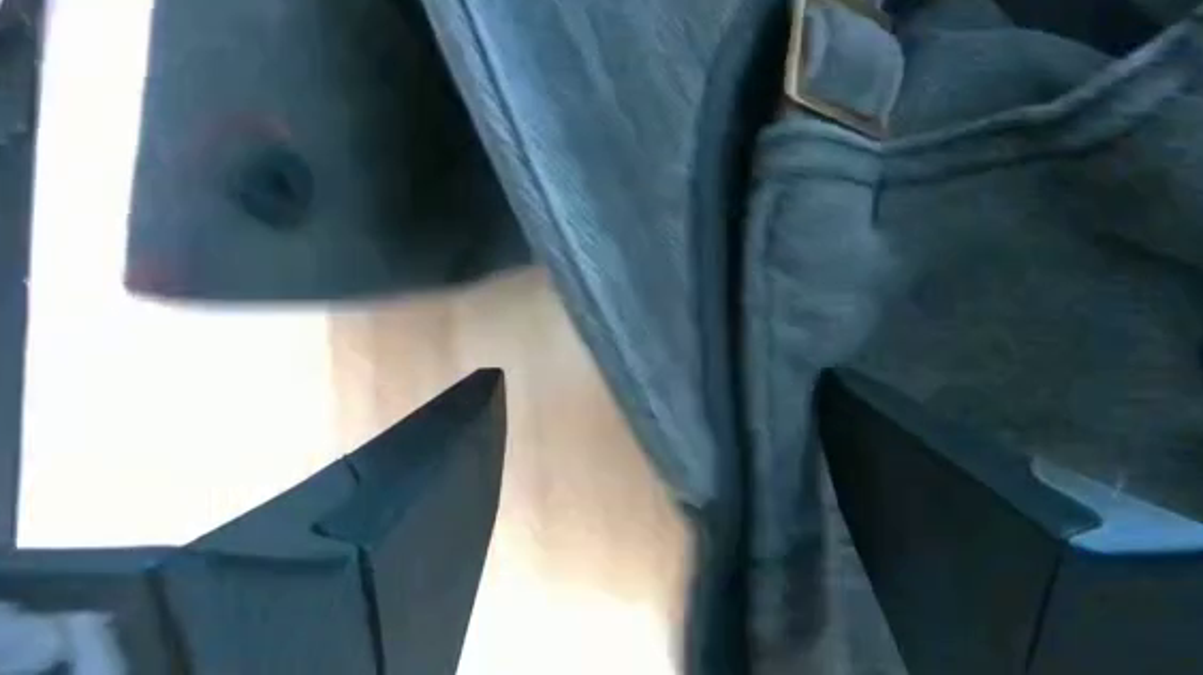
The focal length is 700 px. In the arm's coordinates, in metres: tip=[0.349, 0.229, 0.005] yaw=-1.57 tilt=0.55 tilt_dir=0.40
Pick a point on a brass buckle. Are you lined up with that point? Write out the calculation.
Brass buckle: pixel (840, 54)
Going straight down, the gripper lands at: (678, 409)
Offset right in the picture ≈ 0.026 m
Offset up in the picture ≈ 0.053 m
Picture right, in the arm's axes = (cos(yaw), sin(yaw)) = (cos(-1.57), sin(-1.57)) = (0.001, -1.000)
Picture up, in the arm's axes = (-sin(yaw), cos(yaw)) = (1.000, 0.001)
Move = offset right · picture right + offset up · picture up = 0.026 · (0.001, -1.000) + 0.053 · (1.000, 0.001) = (0.053, -0.026) m
Target = tip + move = (0.349, 0.229) + (0.053, -0.026) = (0.402, 0.203) m
Length of the move = √(0.053² + (-0.026)²) = 0.059 m
Lined up (within 0.02 m)? 0.059 ≥ 0.02, so no
